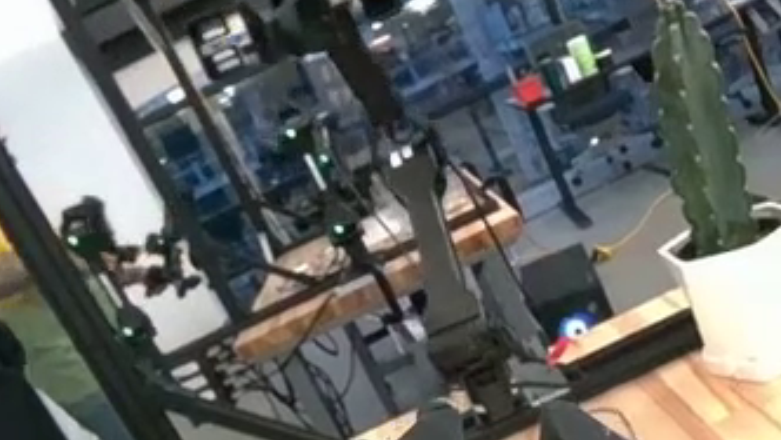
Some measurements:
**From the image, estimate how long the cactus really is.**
234 mm

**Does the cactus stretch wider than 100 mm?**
nope

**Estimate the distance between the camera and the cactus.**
705 mm

